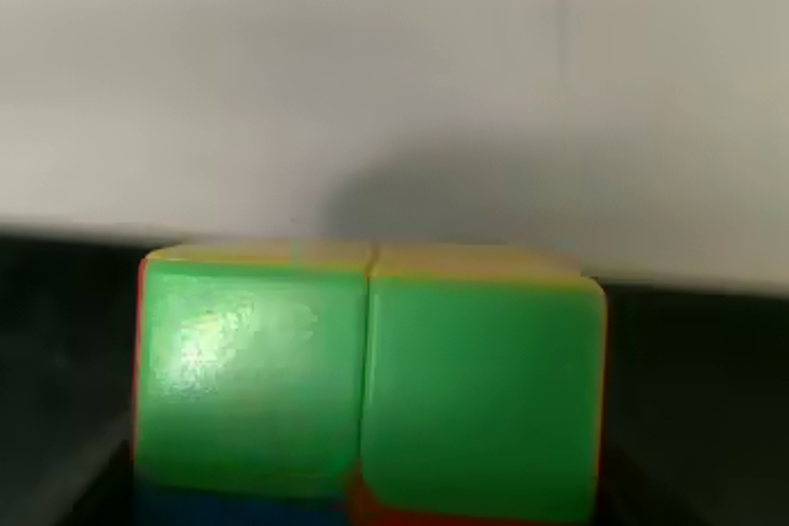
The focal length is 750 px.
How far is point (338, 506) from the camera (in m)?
0.083
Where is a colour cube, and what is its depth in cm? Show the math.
Location: (370, 377)
Opposite edges: (137, 422), (599, 422)
Span in the image = 599 - 137 = 462 px
Real span ≈ 5.3 cm
Distance = focal length × real span / span in the image = 750 × 5.3 / 462 = 8.6 cm
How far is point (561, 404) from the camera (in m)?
0.083
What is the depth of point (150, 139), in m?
0.181
